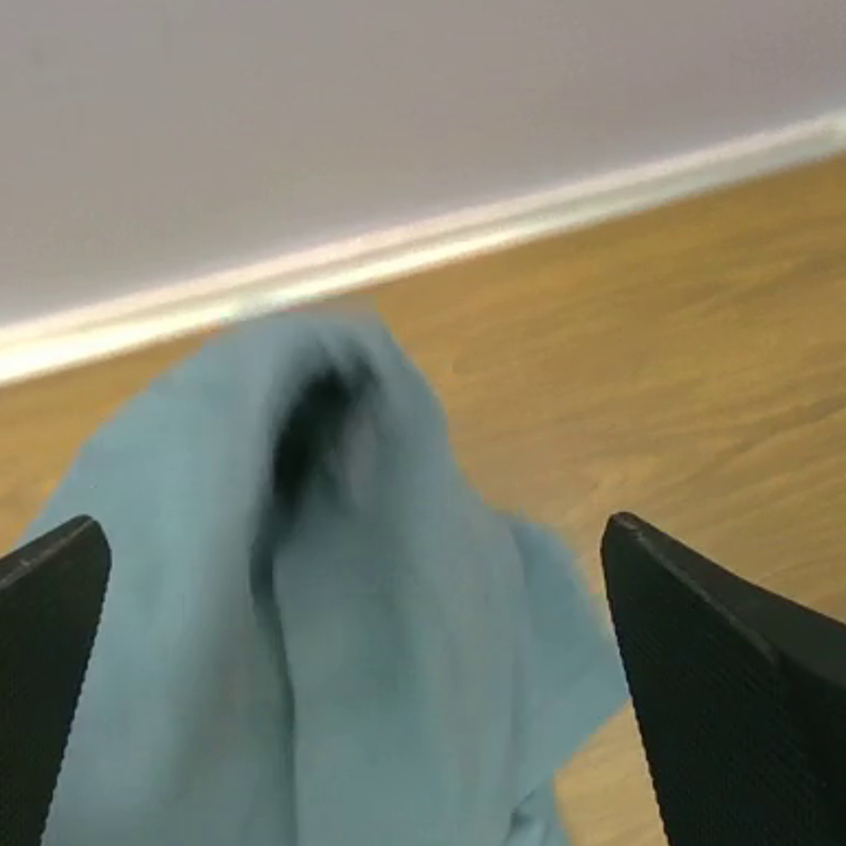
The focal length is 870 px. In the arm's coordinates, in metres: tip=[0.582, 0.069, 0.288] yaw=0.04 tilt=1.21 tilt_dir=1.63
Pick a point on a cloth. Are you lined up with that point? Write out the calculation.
Cloth: at (346, 680)
Spot straight below the gripper: (404, 653)
Gap right in the image ~ -0.025 m
Gap up in the image ~ -0.011 m
Image right, in the arm's axes = (cos(yaw), sin(yaw)) = (cos(0.04), sin(0.04)) = (0.999, 0.040)
Image up, in the arm's axes = (-sin(yaw), cos(yaw)) = (-0.040, 0.999)
Move = gap right * image right + gap up * image up = -0.025 * (0.999, 0.040) + (-0.011) * (-0.040, 0.999) = (-0.025, -0.012) m
New position = tip + move = (0.582, 0.069) + (-0.025, -0.012) = (0.557, 0.057) m
Length of the move = sqrt((-0.025)**2 + (-0.012)**2) = 0.028 m
Lined up (within 0.02 m)? 0.028 >= 0.02, so no
